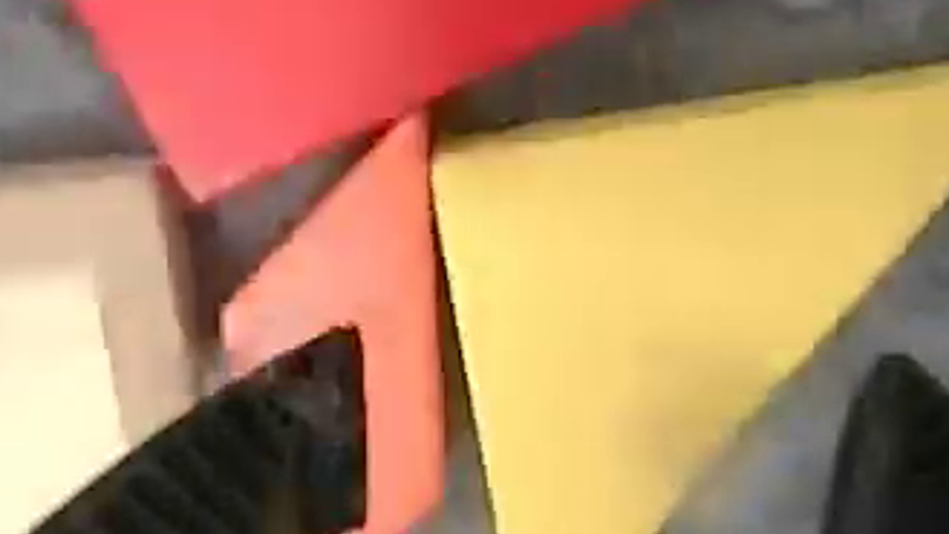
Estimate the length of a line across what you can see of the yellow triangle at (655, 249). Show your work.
True size ≈ 4.2 cm
Endpoints: (518, 130), (795, 371)
Size in the image = sqrt((795 - 518)^2 + (371 - 130)^2) = 367 px
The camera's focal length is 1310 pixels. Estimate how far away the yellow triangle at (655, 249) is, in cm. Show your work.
Distance = focal length * true size / size in the image = 1310 * 4.2 / 367 = 15.0 cm
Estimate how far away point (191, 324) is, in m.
0.158
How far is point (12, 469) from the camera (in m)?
0.167
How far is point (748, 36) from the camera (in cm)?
14.9
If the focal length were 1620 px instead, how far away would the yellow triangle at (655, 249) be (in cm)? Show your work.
Distance = focal length * true size / size in the image = 1620 * 4.2 / 367 = 18.5 cm
